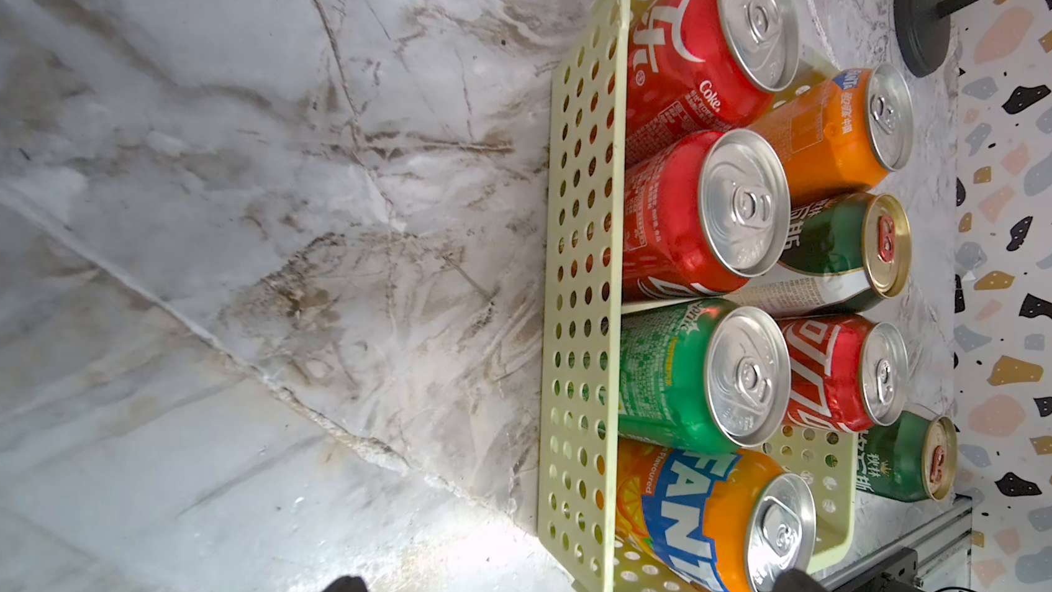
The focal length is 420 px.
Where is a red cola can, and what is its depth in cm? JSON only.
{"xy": [715, 37], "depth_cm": 16.7}
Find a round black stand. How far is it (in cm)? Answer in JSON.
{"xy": [922, 9], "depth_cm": 47.8}
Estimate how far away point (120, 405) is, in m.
0.161
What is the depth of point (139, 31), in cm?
16.2
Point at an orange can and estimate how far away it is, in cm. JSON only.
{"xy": [839, 133], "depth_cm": 21.9}
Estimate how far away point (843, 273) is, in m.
0.226
